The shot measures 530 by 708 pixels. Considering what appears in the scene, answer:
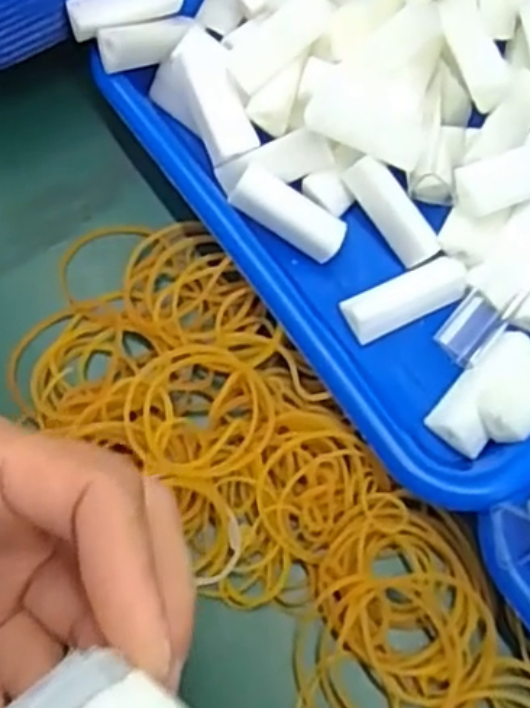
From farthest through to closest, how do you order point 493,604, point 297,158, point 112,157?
point 112,157 → point 297,158 → point 493,604

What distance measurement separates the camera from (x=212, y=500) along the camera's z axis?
0.290m

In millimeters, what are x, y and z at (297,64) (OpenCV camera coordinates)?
(13, -113, 315)

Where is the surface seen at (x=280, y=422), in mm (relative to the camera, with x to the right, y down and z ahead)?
(5, 22, 295)

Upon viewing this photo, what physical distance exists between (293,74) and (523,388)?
0.145 m

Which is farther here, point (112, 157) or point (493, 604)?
point (112, 157)

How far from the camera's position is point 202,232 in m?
0.334

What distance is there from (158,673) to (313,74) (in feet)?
0.731

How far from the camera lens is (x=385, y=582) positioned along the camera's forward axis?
0.278 metres

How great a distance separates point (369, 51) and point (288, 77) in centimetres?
3.5

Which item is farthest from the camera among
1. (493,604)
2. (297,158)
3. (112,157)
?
(112,157)

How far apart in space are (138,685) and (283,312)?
154 millimetres

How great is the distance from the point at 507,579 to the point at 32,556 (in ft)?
0.468

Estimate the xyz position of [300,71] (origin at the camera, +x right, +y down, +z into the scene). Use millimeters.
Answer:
(14, -110, 315)

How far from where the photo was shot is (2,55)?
0.333m

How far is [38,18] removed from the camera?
12.84 inches

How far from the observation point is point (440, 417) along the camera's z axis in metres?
0.299

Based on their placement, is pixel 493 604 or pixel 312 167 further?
pixel 312 167

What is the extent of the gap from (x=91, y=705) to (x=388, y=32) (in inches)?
9.96

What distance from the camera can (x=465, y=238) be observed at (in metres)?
0.314

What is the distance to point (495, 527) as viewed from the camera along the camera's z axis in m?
0.276

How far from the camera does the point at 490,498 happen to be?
27.4 centimetres
